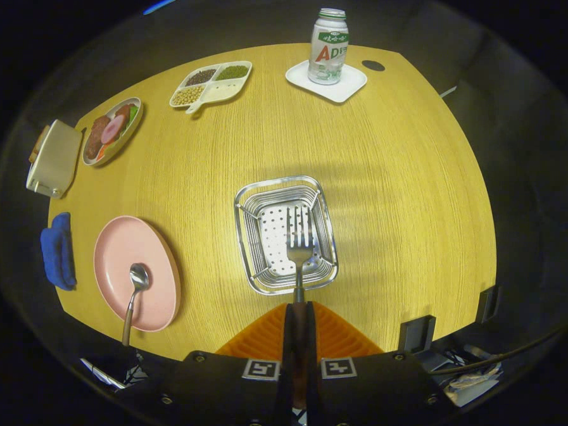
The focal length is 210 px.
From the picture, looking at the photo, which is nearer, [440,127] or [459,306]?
[459,306]

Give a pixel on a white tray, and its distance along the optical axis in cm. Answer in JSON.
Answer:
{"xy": [347, 87], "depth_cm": 29.4}

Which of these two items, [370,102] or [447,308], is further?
[370,102]

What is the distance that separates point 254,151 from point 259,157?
1.5 centimetres

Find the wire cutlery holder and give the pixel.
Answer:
[252, 238]

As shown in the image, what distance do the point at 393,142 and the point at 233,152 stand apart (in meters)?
0.242

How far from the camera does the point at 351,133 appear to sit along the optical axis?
10.91 inches

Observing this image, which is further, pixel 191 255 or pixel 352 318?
pixel 191 255

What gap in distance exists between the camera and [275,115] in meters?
0.299

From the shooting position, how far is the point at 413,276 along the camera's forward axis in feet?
0.744

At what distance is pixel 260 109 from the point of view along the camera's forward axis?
0.305m

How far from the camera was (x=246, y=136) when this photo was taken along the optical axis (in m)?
0.297

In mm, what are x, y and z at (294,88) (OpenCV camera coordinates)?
(13, -257, 308)

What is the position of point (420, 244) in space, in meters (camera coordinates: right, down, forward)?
(0.184, 0.046, 0.234)

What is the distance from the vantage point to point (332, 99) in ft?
0.940

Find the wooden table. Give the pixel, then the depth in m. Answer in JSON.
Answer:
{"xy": [397, 178], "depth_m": 0.255}

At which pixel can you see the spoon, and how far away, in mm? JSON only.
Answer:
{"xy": [140, 284], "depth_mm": 253}

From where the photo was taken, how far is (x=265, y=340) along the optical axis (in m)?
0.086

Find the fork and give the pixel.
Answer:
(299,242)

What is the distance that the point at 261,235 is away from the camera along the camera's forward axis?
0.258 metres

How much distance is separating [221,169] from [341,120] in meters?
0.200

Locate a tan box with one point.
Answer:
(54, 157)

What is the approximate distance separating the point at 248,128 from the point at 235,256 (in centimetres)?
22.1
